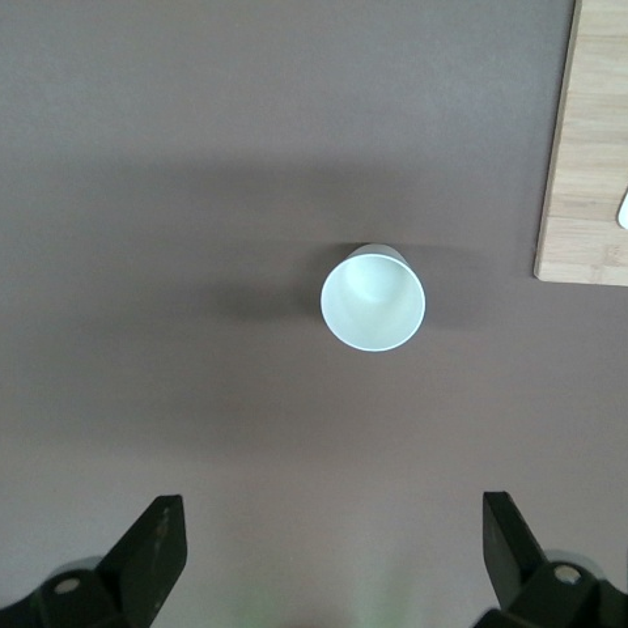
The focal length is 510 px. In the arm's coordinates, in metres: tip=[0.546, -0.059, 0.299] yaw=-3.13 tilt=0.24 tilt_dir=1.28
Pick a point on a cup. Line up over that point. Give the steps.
Cup: at (373, 295)
Spot straight below the gripper: (373, 273)
Gap right in the picture ≈ 0.000 m
Gap up in the picture ≈ -0.019 m
Picture right, in the arm's axes = (cos(yaw), sin(yaw)) = (cos(-3.13), sin(-3.13)) = (-1.000, -0.012)
Picture up, in the arm's axes = (-sin(yaw), cos(yaw)) = (0.012, -1.000)
Move = gap right × picture right + gap up × picture up = 0.000 × (-1.000, -0.012) + (-0.019) × (0.012, -1.000) = (0.000, 0.019) m
Goal = tip + move = (0.546, -0.059) + (0.000, 0.019) = (0.546, -0.040) m
Distance to move = √(0.000² + 0.019²) = 0.019 m
Lined up already (within 0.02 m)? 0.019 < 0.02, so yes
